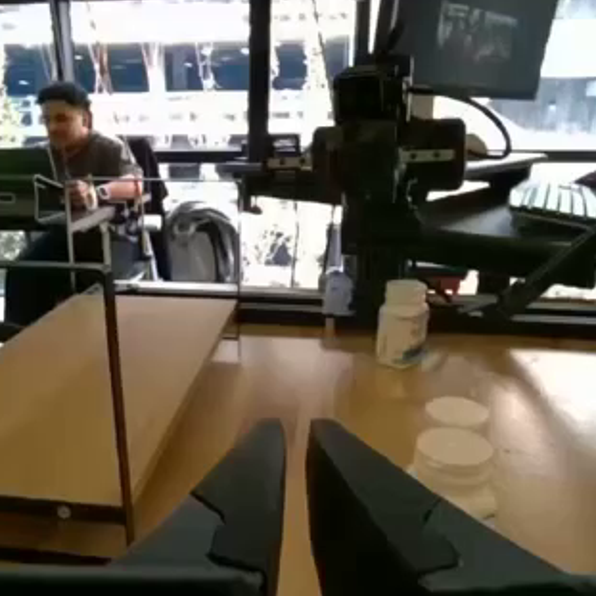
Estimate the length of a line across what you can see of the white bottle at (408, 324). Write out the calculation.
True size: about 4.7 cm
Edge pixels: (380, 321), (426, 326)
Size in pixels = sqrt((426 - 380)^2 + (326 - 321)^2) = 46 px
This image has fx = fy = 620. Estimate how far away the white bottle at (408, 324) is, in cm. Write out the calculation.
Distance from the camera = focal length * true size / size in pixels = 620 * 4.7 / 46 = 63.3 cm
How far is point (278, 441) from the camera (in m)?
0.091
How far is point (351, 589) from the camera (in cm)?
7.5
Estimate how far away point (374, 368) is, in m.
0.610
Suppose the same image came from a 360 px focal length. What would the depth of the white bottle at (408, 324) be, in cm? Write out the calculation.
Distance from the camera = focal length * true size / size in pixels = 360 * 4.7 / 46 = 36.8 cm
